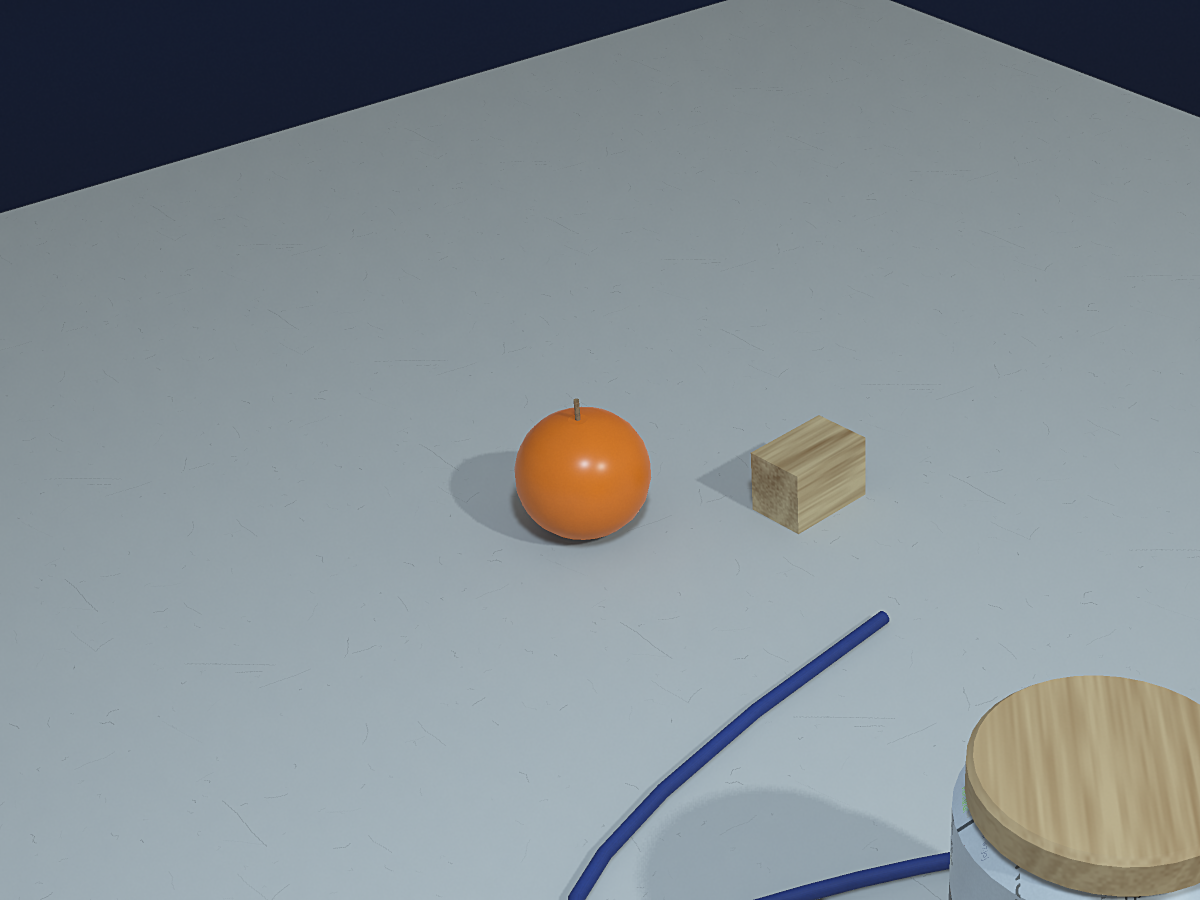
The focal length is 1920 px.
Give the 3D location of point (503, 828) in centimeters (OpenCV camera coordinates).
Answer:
(-3.6, 14.3, 72.3)

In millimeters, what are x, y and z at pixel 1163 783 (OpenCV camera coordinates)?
(160, 94, 544)

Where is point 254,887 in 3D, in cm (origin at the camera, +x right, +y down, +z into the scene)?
(-12.7, 16.1, 70.6)

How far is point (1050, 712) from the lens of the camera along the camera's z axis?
573 mm

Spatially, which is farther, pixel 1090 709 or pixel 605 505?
pixel 605 505

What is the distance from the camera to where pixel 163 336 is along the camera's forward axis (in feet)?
3.540

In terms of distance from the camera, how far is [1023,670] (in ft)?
2.557

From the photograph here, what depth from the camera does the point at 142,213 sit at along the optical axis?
1.223 m

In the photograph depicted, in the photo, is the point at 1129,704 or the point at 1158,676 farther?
the point at 1158,676

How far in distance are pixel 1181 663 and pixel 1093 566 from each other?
0.237ft

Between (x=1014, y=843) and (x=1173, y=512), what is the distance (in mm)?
368

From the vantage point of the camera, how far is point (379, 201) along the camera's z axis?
3.979 ft

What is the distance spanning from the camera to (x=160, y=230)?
119.9 cm

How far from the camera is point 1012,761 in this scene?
55.6 centimetres

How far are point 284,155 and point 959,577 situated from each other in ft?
2.082

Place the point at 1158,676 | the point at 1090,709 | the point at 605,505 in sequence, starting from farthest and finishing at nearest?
the point at 605,505 → the point at 1158,676 → the point at 1090,709

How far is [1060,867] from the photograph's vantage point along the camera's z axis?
52.8 centimetres

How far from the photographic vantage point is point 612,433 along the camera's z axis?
0.855 metres

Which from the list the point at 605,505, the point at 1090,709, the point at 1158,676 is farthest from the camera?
the point at 605,505

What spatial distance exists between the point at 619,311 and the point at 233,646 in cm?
33.1

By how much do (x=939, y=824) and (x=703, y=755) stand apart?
94mm

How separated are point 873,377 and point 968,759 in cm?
44.5
